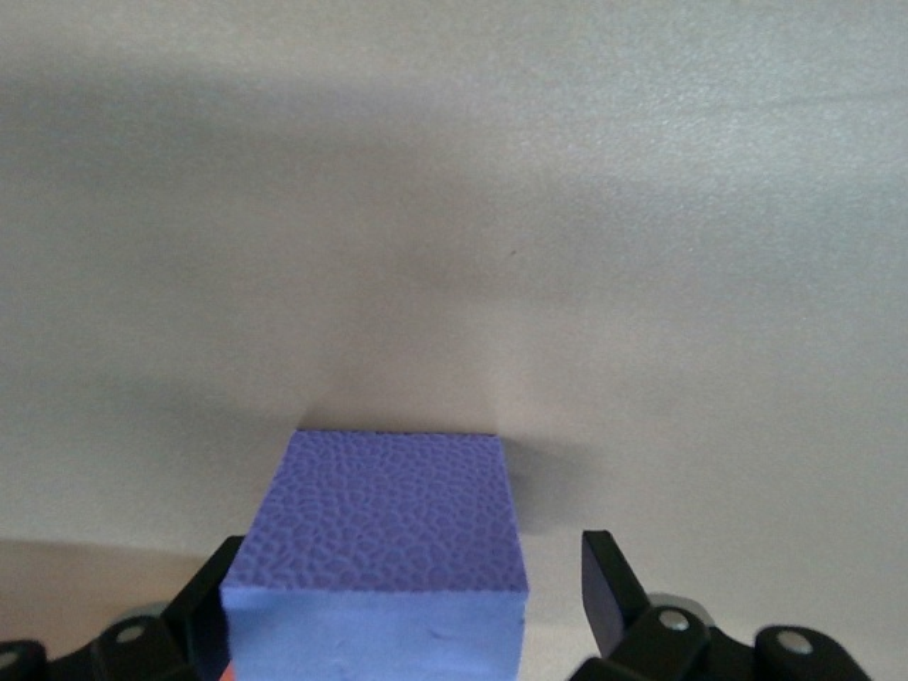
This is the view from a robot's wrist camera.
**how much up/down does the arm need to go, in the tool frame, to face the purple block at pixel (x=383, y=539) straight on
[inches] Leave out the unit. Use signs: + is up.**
0.9

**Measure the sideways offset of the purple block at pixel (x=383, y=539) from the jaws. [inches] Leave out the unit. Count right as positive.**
-0.2

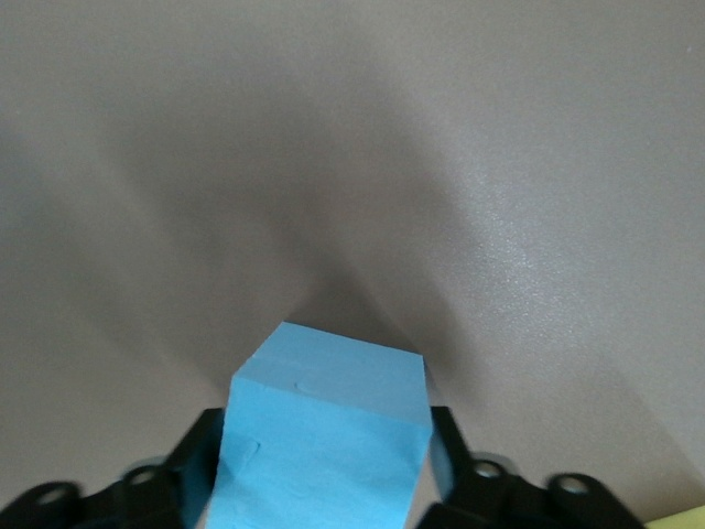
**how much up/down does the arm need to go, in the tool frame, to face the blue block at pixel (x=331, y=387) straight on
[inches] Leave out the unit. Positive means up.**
1.2

